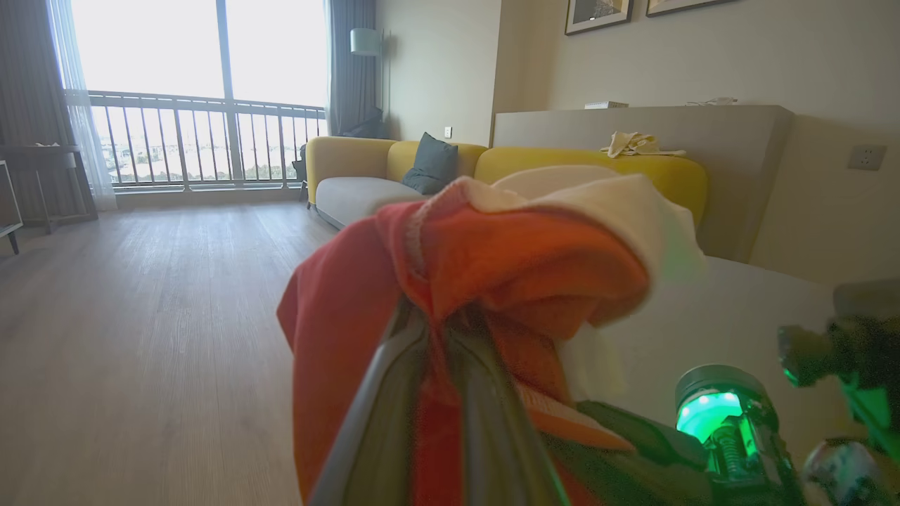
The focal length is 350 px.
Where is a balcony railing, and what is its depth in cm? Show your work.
Pixel: (198, 141)
Endpoints: (203, 184), (208, 97)
Apparent span = √((208 − 203)² + (184 − 97)²) = 87 px
True span ≈ 75.3 cm
Depth = focal length × true span ÷ apparent span = 350 × 75.3 ÷ 87 = 302.9 cm
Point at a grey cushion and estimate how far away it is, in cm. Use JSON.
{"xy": [432, 173], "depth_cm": 215.2}
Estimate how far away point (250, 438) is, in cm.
77.2
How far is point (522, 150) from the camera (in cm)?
180.0
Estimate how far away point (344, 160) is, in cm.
275.1
